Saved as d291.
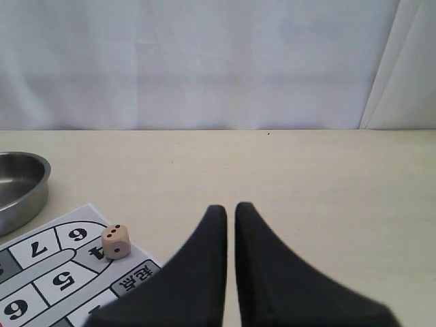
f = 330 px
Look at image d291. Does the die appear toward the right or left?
left
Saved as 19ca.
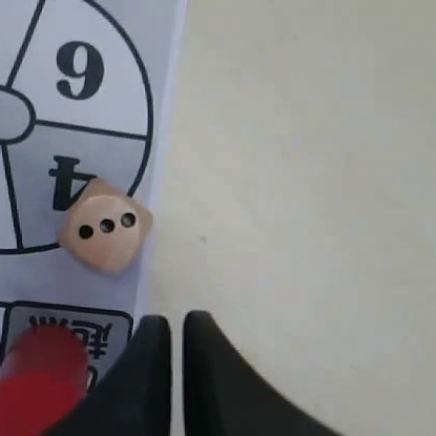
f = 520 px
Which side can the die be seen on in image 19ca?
left
